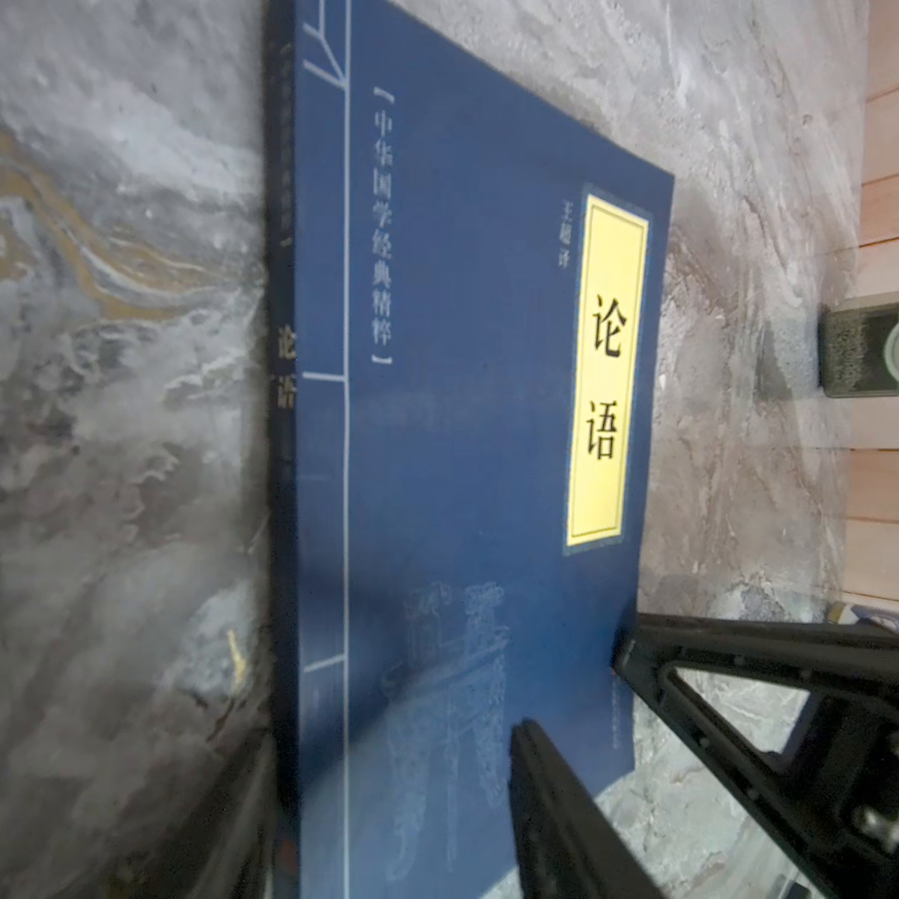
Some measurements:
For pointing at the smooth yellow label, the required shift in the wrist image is up.
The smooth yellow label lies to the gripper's right.
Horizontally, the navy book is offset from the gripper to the right.
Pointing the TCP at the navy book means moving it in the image up.
